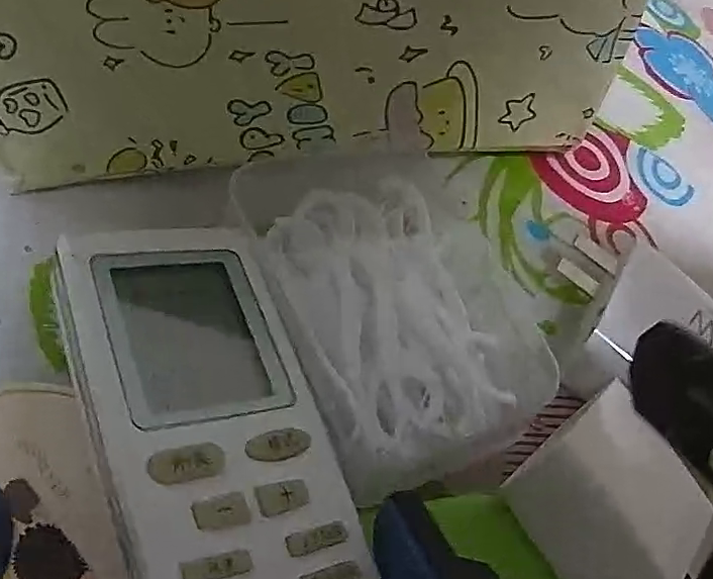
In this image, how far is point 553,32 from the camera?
0.16m

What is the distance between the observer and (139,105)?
0.15 metres

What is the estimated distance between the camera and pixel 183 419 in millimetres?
109

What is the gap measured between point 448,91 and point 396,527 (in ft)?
0.40

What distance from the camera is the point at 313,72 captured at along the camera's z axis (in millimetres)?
155

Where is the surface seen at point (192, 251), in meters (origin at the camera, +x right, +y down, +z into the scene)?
(-0.034, -0.008, 0.128)

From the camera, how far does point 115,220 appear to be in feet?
0.56

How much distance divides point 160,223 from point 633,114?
7.95 inches

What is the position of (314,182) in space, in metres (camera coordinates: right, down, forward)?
(-0.012, -0.032, 0.184)

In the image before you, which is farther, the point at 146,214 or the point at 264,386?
the point at 146,214

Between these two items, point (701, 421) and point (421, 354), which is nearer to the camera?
point (701, 421)

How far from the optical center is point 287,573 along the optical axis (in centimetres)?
10.1

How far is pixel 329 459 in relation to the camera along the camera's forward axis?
4.52 inches

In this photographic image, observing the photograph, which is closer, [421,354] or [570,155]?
[421,354]

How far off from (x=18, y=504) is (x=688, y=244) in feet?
0.76

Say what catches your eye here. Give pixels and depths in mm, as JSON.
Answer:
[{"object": "remote", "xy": [232, 494], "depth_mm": 105}]

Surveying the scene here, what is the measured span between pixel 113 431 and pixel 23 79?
91 mm

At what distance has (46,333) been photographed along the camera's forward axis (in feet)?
0.49
